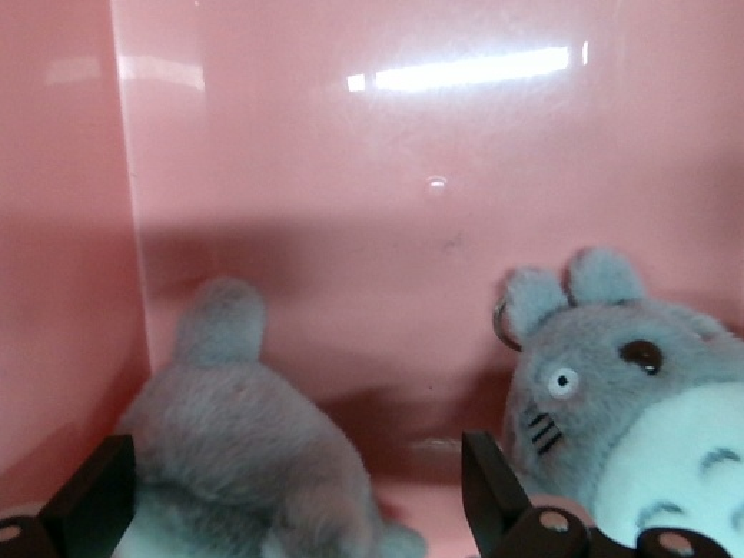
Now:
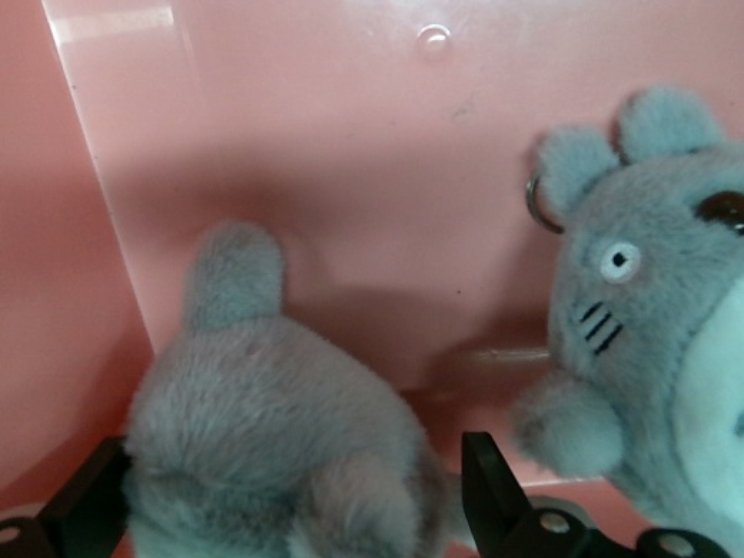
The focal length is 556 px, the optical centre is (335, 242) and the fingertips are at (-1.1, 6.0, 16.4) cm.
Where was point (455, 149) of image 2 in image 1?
[442, 272]
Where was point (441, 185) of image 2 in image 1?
[427, 299]
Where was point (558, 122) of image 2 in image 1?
[524, 263]
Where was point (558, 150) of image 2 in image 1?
[523, 287]
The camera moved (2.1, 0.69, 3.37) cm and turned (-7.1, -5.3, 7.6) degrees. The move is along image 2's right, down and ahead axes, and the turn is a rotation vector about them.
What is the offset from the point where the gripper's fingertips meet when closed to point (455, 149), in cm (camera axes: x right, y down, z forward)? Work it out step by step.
Match in image 1: (442, 272)
Lens distortion: small
Corrected for the turn = (442, 272) rotated by (7.1, 5.3, -7.6) degrees = (495, 185)
Disparity in x = 495 - 455 = 40 px
Pixels from centre = 495 - 335 = 160 px
Depth = (focal length * move right - pixels from centre * move ahead) / disparity = (556 * 2.1 - 160 * 3.37) / 40 = (1167.6 - 539.2) / 40 = 628.4 / 40 = 15.7 cm
Right of the camera = (x - centre x) * depth / focal length = (455 - 335) * 15.7 / 556 = 3.4 cm
Down from the camera = (y - centre y) * depth / focal length = (149 - 242) * 15.7 / 556 = -2.6 cm
Offset = (right, down, depth) - fingertips = (3.4, -2.6, 15.7) - (-1.1, 6.0, 16.4) = (4.5, -8.6, -0.7) cm
Would the fingertips close on that exact spot? no
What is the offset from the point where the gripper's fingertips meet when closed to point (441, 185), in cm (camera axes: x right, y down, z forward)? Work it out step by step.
Match in image 1: (427, 299)
Lens distortion: small
Corrected for the turn = (427, 299) rotated by (7.1, 5.3, -7.6) degrees = (483, 214)
Disparity in x = 483 - 441 = 42 px
Pixels from centre = 483 - 335 = 148 px
Depth = (focal length * move right - pixels from centre * move ahead) / disparity = (556 * 2.1 - 148 * 3.37) / 42 = (1167.6 - 498.76) / 42 = 668.84 / 42 = 15.9 cm
Right of the camera = (x - centre x) * depth / focal length = (441 - 335) * 15.9 / 556 = 3.0 cm
Down from the camera = (y - centre y) * depth / focal length = (185 - 242) * 15.9 / 556 = -1.6 cm
Offset = (right, down, depth) - fingertips = (3.0, -1.6, 15.9) - (-1.1, 6.0, 16.4) = (4.1, -7.6, -0.5) cm
Would the fingertips close on that exact spot? no
